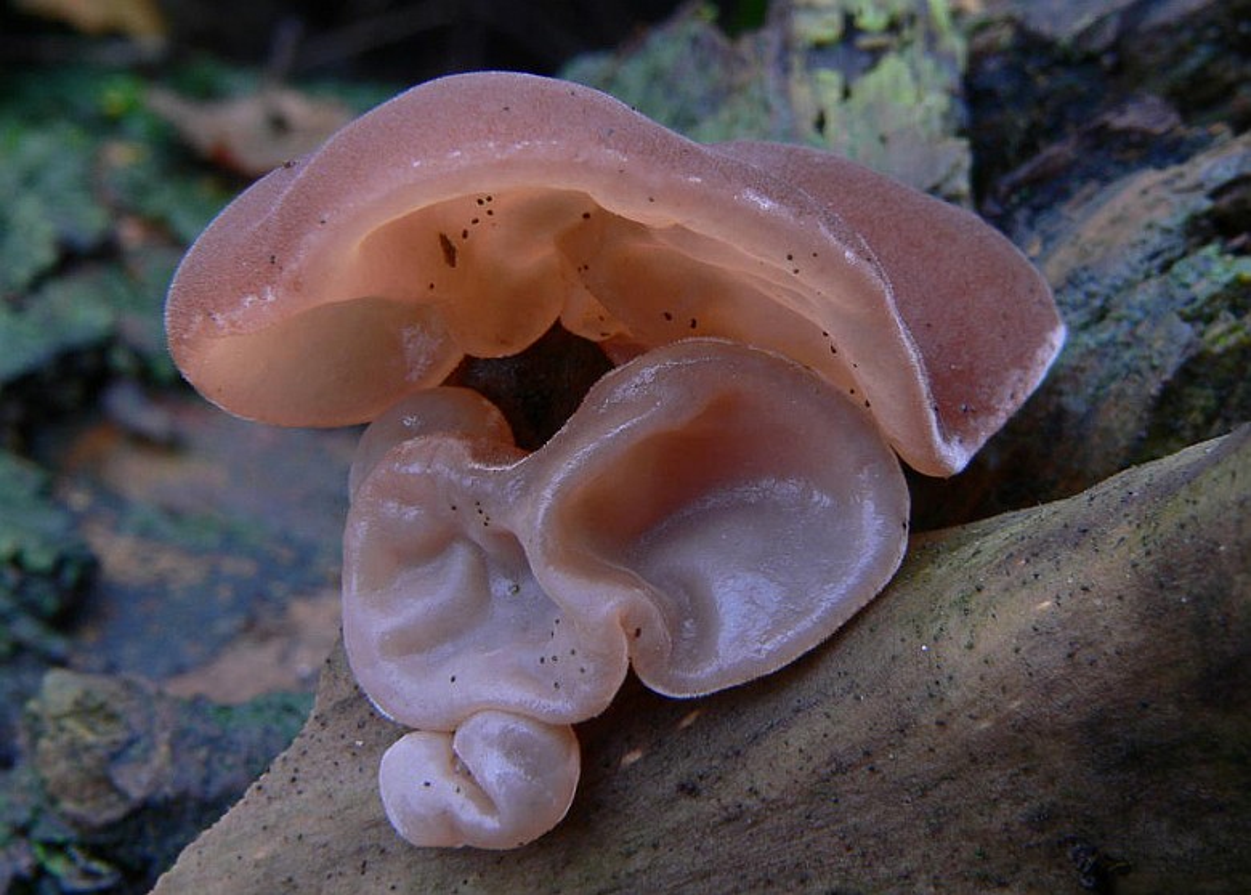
Give an estimate of the overall length of the pink mushroom cap at column 597, row 265. In centimeters, please.

5.7 centimeters

I'm about to grab the wood ear mushroom at column 648, row 459. How wide is it (centimeters)?

5.7 centimeters

